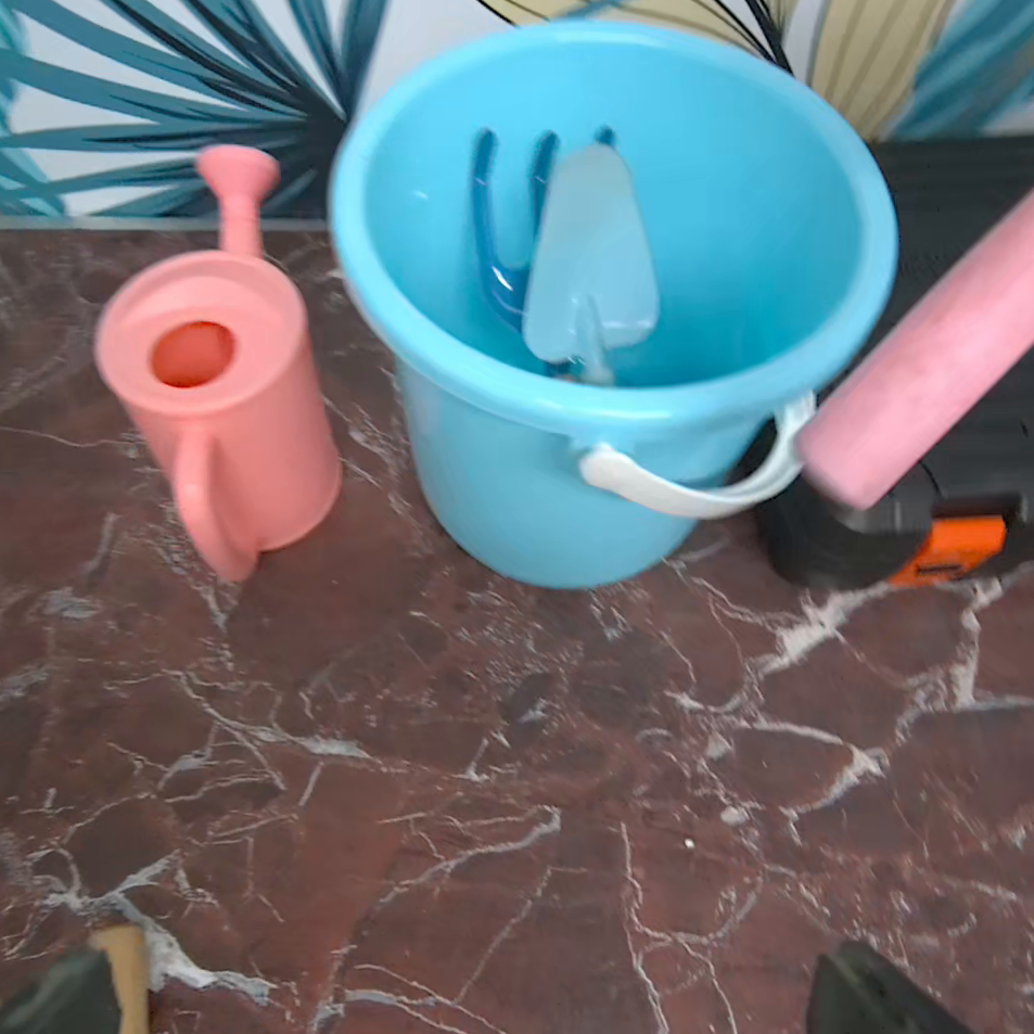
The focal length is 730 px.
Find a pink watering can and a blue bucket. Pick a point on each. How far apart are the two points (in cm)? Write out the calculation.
Pink watering can: at (199, 334), depth ≈ 32.1 cm
Blue bucket: at (763, 194), depth ≈ 31.2 cm
Difference in the image plane ≈ 25.1 cm
Depth difference = 32.1 - 31.2 = 0.9 cm
Straight-line distance = sqrt(difference in the image plane^2 + depth difference^2) = sqrt(25.1^2 + 0.9^2) = 25.1 cm
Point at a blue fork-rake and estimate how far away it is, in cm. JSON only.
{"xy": [502, 280], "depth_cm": 34.1}
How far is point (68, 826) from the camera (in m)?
0.331
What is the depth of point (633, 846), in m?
0.323
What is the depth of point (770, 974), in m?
0.305
